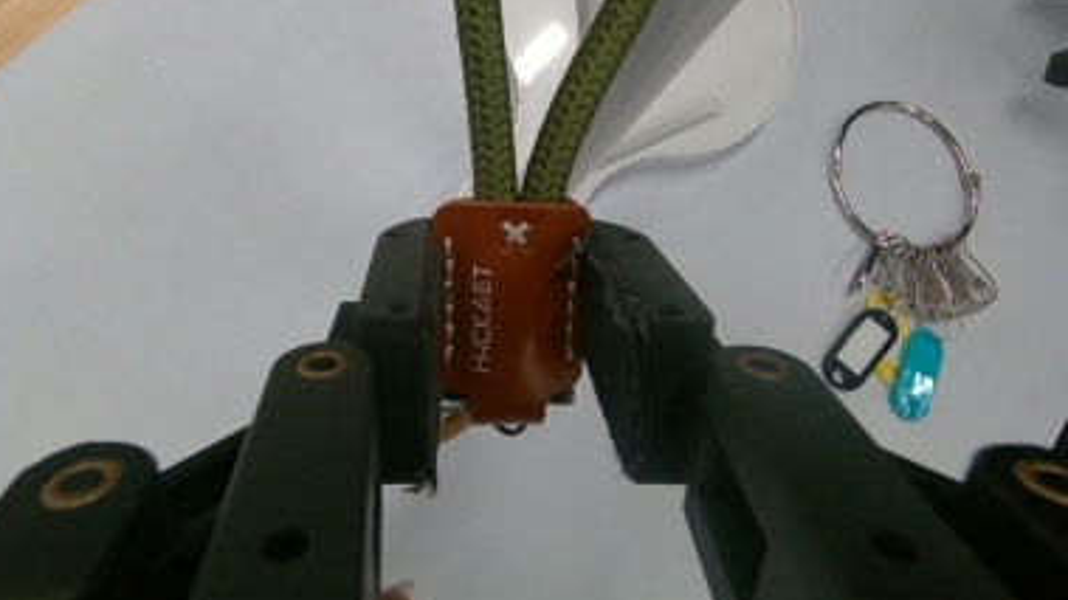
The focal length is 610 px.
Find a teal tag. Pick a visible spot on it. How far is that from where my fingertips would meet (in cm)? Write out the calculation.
Where the fingertips would meet: at (497, 255), depth ≈ 10.8 cm
Teal tag: at (911, 392), depth ≈ 30.0 cm
Forward = object depth − fingertip depth = 30.0 − 10.8 = 19.2 cm
Right of the fingertips ≈ 21.3 cm
Down from the fingertips ≈ 5.9 cm
Straight-line distance = √(forward² + right² + down²) = √(19.2² + 21.3² + 5.9²) = 29.3 cm
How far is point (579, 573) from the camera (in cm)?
26.5
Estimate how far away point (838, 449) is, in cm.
6.2
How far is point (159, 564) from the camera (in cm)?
6.2
